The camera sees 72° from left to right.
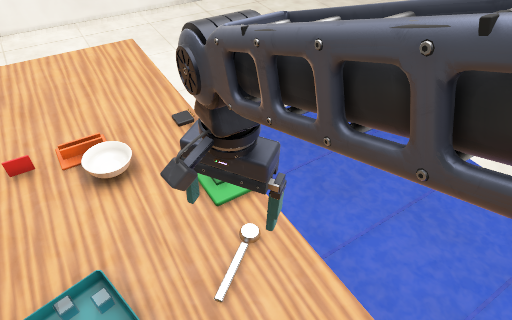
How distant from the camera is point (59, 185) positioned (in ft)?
2.679

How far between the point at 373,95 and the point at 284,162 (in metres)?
1.797

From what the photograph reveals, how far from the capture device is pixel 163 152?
910 mm

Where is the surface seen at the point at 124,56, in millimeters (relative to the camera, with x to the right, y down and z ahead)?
(-469, -369, 1268)

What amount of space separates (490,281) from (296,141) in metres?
1.142

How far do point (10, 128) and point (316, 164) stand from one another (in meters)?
1.417

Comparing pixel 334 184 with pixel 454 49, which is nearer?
pixel 454 49

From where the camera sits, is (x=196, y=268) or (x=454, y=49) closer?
(x=454, y=49)

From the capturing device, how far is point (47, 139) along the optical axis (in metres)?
0.930

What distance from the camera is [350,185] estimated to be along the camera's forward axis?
185.5 centimetres

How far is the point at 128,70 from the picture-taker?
3.934 ft

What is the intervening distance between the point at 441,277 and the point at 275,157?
1409mm

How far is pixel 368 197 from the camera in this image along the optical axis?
1799 millimetres

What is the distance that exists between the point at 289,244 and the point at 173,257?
0.761 ft

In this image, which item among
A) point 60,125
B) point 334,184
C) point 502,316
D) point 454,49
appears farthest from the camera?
point 334,184

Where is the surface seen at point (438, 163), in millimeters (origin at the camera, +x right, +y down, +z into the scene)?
(72, 1, 140)

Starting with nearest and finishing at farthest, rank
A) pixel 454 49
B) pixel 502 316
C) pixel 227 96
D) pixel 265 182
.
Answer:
pixel 454 49 < pixel 227 96 < pixel 265 182 < pixel 502 316

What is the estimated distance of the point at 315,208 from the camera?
1734mm

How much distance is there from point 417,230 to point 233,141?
154.6 centimetres

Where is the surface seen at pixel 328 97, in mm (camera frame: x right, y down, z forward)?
(37, -32, 182)

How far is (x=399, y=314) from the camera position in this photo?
1.369 metres

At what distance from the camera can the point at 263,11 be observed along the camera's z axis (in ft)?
11.843

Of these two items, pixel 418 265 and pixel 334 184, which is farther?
pixel 334 184
